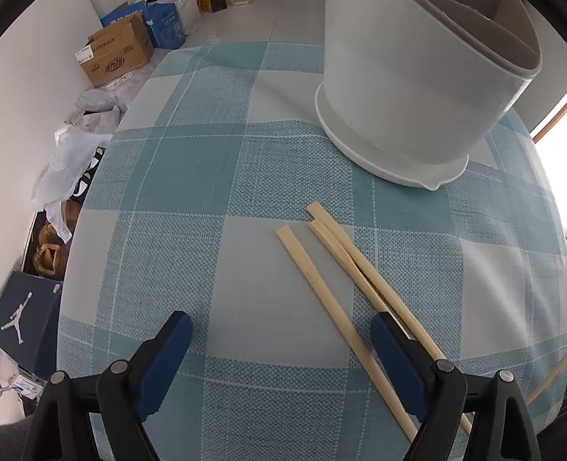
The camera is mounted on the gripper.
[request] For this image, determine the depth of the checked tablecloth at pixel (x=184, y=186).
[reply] 14.5 cm
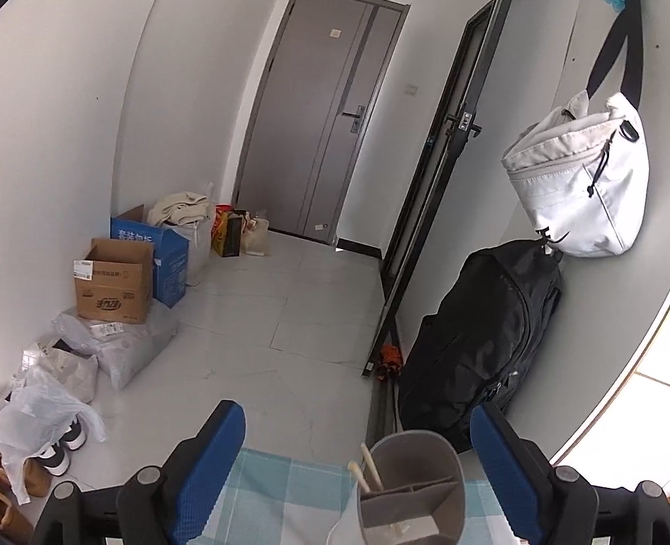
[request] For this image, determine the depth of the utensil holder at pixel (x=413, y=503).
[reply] 24.1 cm
